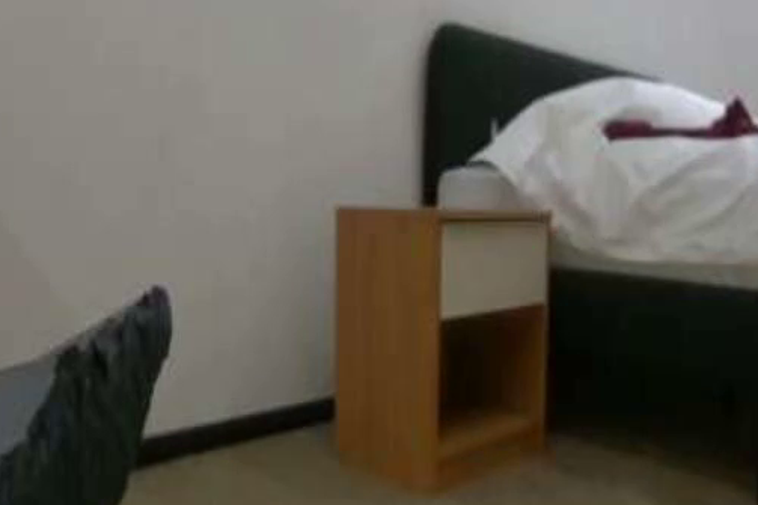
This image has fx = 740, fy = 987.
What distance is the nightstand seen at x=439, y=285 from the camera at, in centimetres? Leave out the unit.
147.2
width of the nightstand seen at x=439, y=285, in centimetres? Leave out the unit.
49.8
